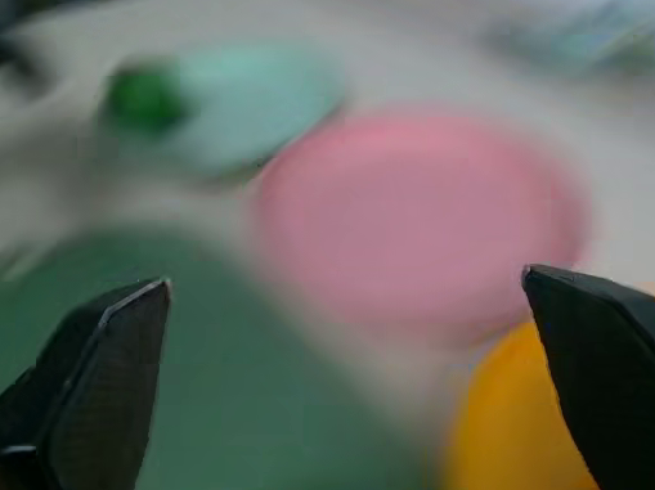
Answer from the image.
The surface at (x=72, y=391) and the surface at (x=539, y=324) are 82 mm apart.
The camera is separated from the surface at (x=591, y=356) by 81 mm.
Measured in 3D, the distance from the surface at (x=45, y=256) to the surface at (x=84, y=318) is 295 mm.
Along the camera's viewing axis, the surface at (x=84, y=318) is 73 mm out.
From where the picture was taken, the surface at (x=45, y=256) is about 326 mm away.
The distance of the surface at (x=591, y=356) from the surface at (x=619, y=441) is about 13 mm.
